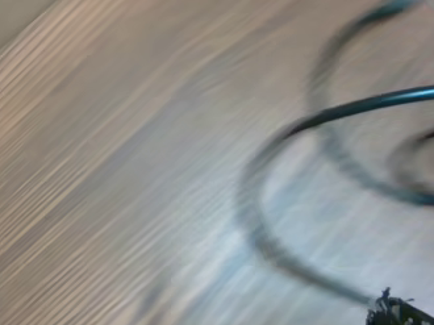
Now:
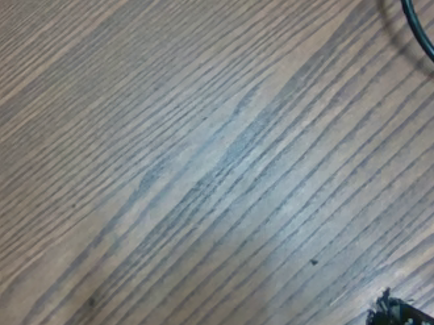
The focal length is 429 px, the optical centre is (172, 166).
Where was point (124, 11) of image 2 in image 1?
[126, 145]
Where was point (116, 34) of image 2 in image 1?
[120, 166]
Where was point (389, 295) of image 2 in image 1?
on the gripper
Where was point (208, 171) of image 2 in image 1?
[201, 286]
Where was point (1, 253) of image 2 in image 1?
out of view
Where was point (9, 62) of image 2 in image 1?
[33, 193]
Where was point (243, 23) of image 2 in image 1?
[227, 149]
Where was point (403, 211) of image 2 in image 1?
hidden
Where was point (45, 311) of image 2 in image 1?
out of view
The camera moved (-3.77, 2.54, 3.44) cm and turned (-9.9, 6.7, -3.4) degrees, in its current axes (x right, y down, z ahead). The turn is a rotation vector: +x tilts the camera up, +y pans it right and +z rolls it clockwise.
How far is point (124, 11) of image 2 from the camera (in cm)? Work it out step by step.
In image 1: (126, 145)
Lens distortion: small
Without the rotation = (126, 145) rotated by (9.9, -6.7, 3.4) degrees = (76, 64)
Parallax in y = 64 - 11 = 53 px
Pixels from centre = 64 - 166 = -102 px
Depth = (focal length * move down - pixels from centre * move ahead) / parallax = (429 * 2.54 - (-102) * 3.44) / 53 = (1089.66 - (-350.88)) / 53 = 1440.54 / 53 = 27.2 cm
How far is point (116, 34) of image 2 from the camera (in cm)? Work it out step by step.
In image 1: (120, 166)
Lens distortion: small
Without the rotation = (120, 166) rotated by (9.9, -6.7, 3.4) degrees = (69, 86)
Parallax in y = 86 - 34 = 52 px
Pixels from centre = 86 - 166 = -80 px
Depth = (focal length * move down - pixels from centre * move ahead) / parallax = (429 * 2.54 - (-80) * 3.44) / 52 = (1089.66 - (-275.2)) / 52 = 1364.86 / 52 = 26.2 cm
